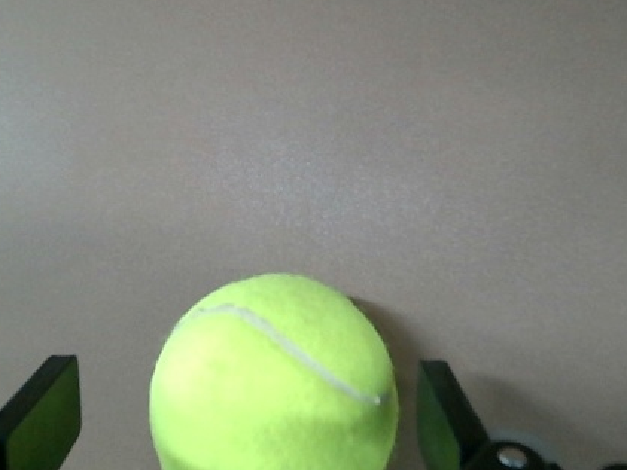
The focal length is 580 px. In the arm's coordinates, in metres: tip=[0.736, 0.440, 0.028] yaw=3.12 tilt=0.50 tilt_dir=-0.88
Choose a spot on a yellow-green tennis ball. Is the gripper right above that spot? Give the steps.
Yellow-green tennis ball: pixel (273, 399)
Going straight down, the gripper lands at: (252, 373)
Gap right in the picture ~ 0.013 m
Gap up in the picture ~ -0.004 m
Picture right, in the arm's axes = (cos(yaw), sin(yaw)) = (cos(3.12), sin(3.12)) = (-1.000, 0.022)
Picture up, in the arm's axes = (-sin(yaw), cos(yaw)) = (-0.022, -1.000)
Move = gap right * picture right + gap up * picture up = 0.013 * (-1.000, 0.022) + (-0.004) * (-0.022, -1.000) = (-0.013, 0.004) m
Target = tip + move = (0.736, 0.440) + (-0.013, 0.004) = (0.723, 0.444) m
Length of the move = sqrt((-0.013)**2 + 0.004**2) = 0.014 m
Lined up (within 0.02 m)? 0.014 < 0.02, so yes
